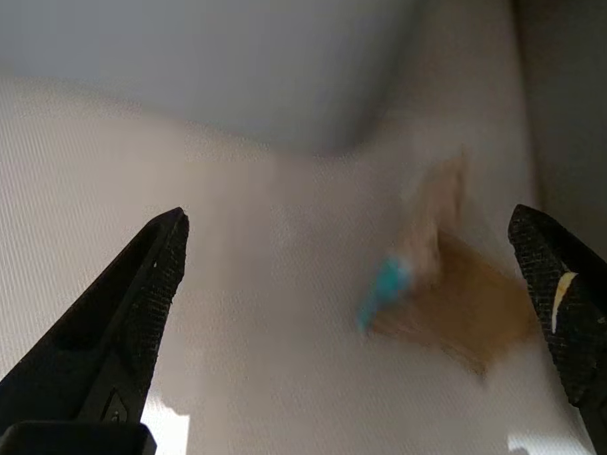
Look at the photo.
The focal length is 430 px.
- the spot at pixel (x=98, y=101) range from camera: 179 mm
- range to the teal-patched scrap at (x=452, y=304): 164 mm
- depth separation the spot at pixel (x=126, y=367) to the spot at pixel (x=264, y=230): 95 mm
